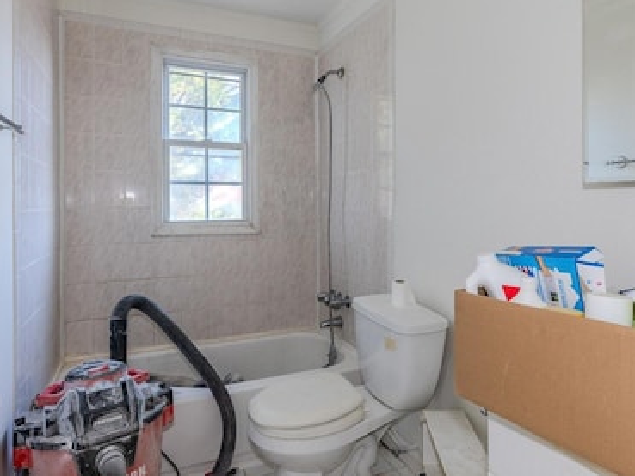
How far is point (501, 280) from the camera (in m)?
0.858
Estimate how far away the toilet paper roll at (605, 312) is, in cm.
65.3
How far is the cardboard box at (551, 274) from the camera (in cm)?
77.8
